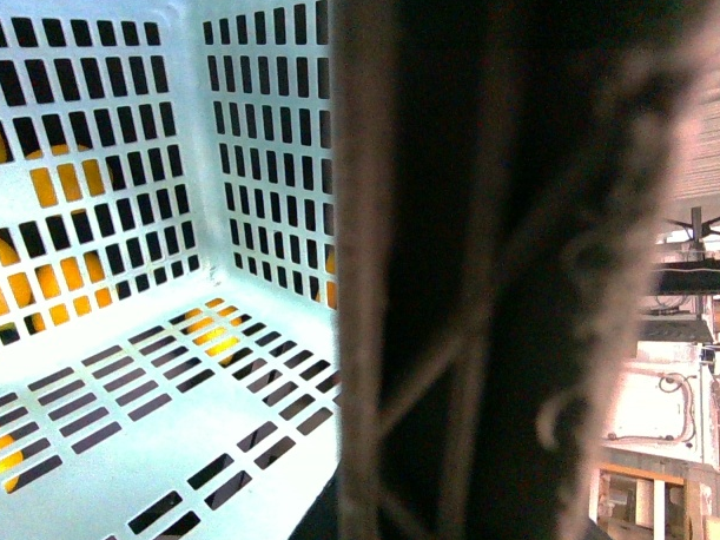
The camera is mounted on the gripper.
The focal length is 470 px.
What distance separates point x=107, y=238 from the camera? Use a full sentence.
Point x=107, y=238 sits 282 millimetres from the camera.
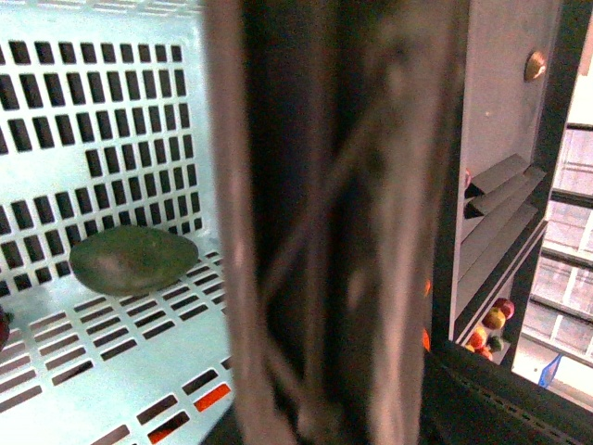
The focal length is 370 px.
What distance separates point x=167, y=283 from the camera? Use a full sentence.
Point x=167, y=283 sits 308 millimetres from the camera.
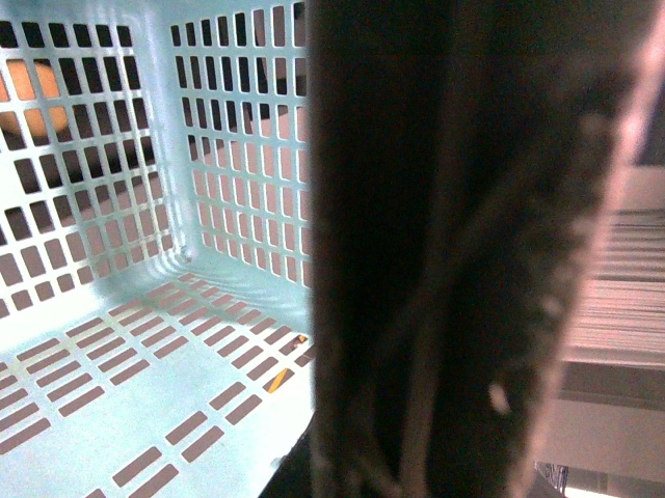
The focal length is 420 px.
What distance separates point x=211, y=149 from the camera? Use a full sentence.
Point x=211, y=149 sits 294 millimetres from the camera.
